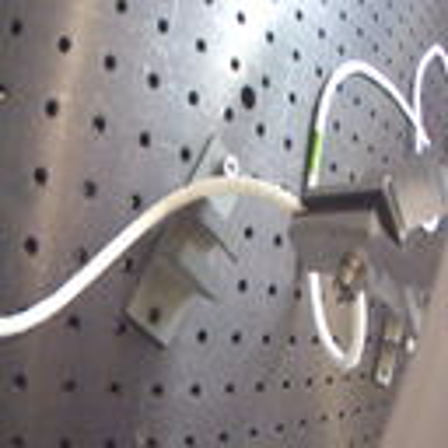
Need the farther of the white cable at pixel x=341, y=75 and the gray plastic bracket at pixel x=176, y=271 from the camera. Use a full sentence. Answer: Out of the white cable at pixel x=341, y=75 and the gray plastic bracket at pixel x=176, y=271, the one further from the camera is the white cable.
